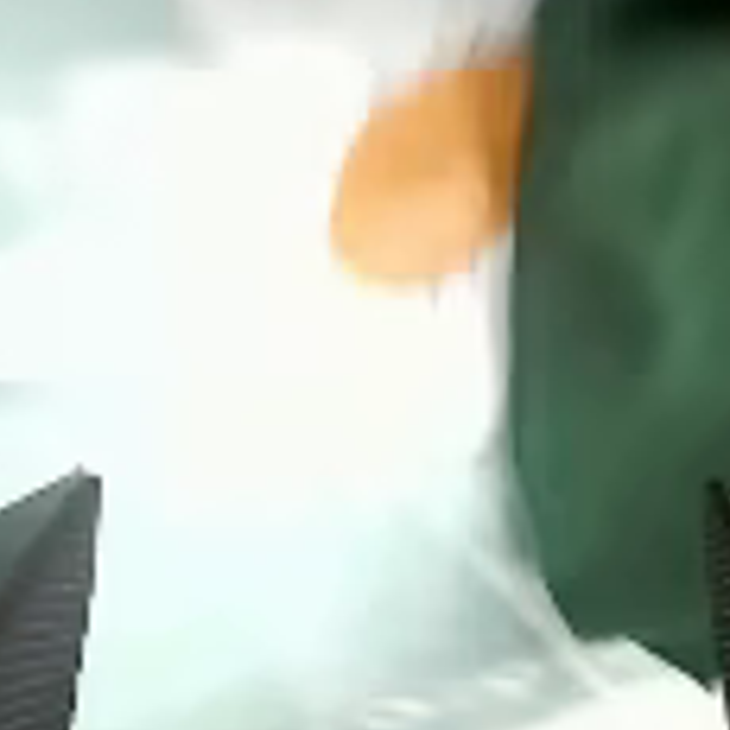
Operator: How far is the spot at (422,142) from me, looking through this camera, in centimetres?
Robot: 19.6
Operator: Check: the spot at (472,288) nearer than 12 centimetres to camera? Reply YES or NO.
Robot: NO.
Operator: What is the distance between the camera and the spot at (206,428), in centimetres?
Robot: 20.3
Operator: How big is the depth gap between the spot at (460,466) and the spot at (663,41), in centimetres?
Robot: 3.4
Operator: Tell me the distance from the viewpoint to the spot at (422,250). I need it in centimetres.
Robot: 20.8
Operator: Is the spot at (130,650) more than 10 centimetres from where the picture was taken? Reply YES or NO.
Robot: YES.
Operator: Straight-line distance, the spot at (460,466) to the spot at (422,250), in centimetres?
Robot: 5.2
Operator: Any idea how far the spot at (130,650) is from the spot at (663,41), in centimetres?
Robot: 11.6
